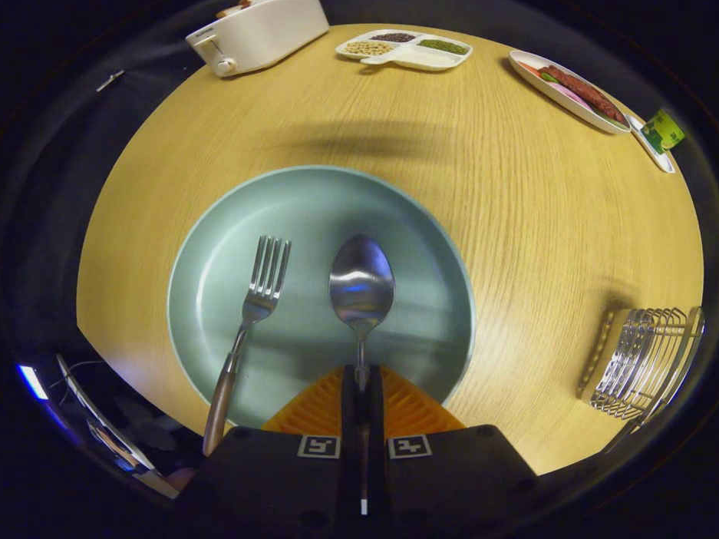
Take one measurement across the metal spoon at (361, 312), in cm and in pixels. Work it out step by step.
Actual size: about 3.3 cm
Edge pixels: (340, 319), (392, 302)
Apparent size = sqrt((392 - 340)^2 + (319 - 302)^2) = 55 px
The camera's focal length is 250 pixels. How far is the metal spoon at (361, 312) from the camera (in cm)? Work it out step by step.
Depth = focal length * actual size / apparent size = 250 * 3.3 / 55 = 15.0 cm
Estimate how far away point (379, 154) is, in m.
0.17
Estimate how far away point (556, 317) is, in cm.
14.2
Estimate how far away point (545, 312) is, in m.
0.14
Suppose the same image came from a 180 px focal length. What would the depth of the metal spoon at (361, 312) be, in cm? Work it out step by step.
Depth = focal length * actual size / apparent size = 180 * 3.3 / 55 = 10.8 cm
